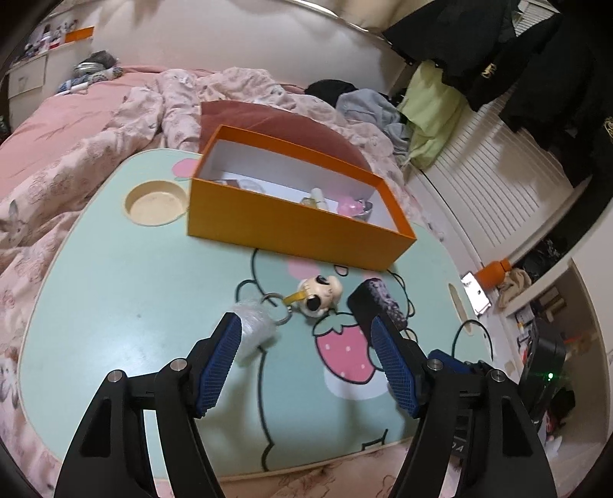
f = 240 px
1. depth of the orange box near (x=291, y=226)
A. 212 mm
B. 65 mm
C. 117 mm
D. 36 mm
A
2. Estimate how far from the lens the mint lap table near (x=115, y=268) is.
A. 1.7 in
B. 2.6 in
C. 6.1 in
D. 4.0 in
C
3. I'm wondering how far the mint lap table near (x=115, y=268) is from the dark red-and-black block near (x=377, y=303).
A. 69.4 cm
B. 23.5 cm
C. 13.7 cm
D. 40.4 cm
B
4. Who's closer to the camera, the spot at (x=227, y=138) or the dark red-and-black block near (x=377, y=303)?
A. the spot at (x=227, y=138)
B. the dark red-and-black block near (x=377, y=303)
B
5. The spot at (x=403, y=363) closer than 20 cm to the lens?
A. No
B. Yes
B
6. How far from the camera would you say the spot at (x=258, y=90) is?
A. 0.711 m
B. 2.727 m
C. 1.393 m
A
